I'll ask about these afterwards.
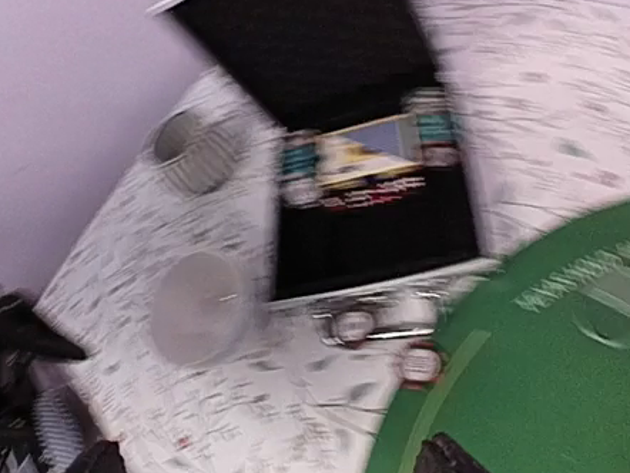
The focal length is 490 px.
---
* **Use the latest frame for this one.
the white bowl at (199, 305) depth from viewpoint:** 0.471 m
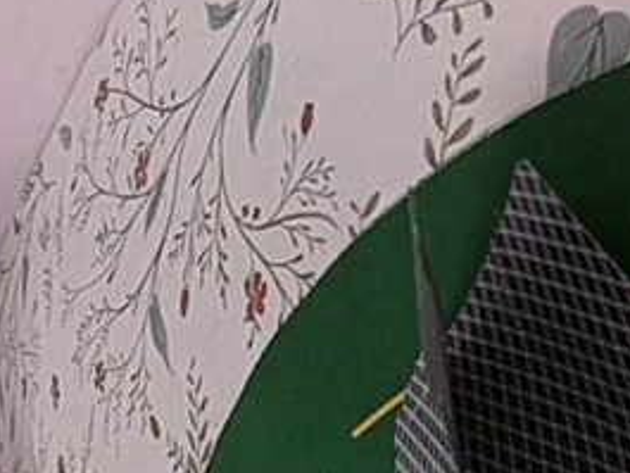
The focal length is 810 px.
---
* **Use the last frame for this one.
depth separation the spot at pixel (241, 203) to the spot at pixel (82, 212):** 0.135 m
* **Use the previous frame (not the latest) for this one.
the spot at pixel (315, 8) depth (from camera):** 0.385 m
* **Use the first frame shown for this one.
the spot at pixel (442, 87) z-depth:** 0.445 m
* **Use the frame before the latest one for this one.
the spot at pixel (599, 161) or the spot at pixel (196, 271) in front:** the spot at pixel (599, 161)
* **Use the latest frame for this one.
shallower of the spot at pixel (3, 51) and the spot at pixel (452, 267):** the spot at pixel (452, 267)
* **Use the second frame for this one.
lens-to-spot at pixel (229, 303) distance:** 0.237 m
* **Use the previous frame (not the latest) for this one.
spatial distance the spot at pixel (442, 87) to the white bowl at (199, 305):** 0.320 m
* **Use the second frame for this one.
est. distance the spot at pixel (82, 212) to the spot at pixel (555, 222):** 0.286 m
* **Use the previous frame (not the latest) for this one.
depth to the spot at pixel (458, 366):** 0.359 m
